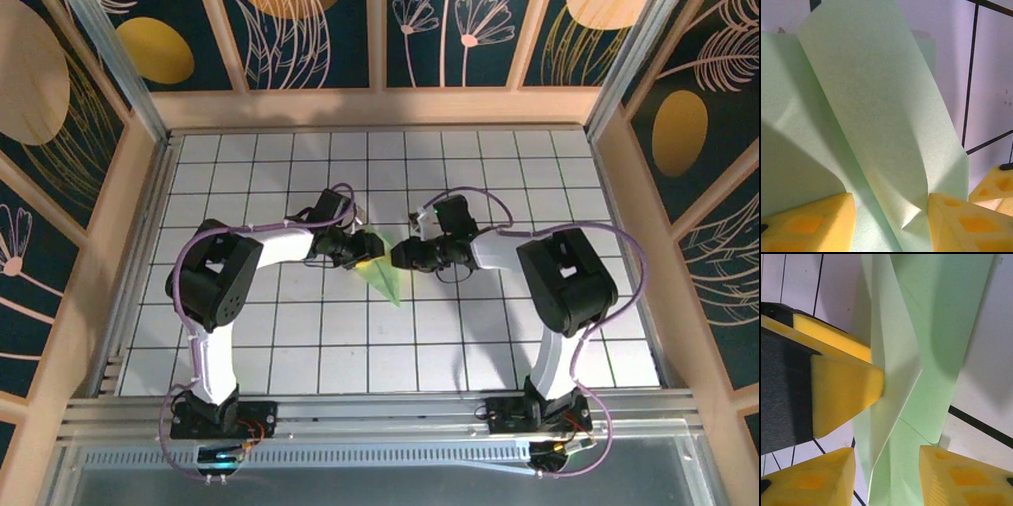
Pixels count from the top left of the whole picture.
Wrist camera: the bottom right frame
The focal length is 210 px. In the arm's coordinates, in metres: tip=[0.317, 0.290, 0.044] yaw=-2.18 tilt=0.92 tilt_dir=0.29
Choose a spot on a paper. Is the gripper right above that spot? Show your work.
Paper: pixel (946, 329)
Going straight down, the gripper lands at: (927, 444)
Error right in the picture ≈ 0.016 m
Error up in the picture ≈ 0.059 m
Picture right, in the arm's axes = (cos(yaw), sin(yaw)) = (cos(-2.18), sin(-2.18)) = (-0.572, -0.820)
Picture up, in the arm's axes = (-sin(yaw), cos(yaw)) = (0.820, -0.572)
Move = error right × picture right + error up × picture up = 0.016 × (-0.572, -0.820) + 0.059 × (0.820, -0.572) = (0.039, -0.047) m
Target = tip + move = (0.317, 0.290) + (0.039, -0.047) = (0.356, 0.243) m
Length of the move = √(0.039² + (-0.047)²) = 0.061 m
Lined up (within 0.02 m)? 0.061 ≥ 0.02, so no
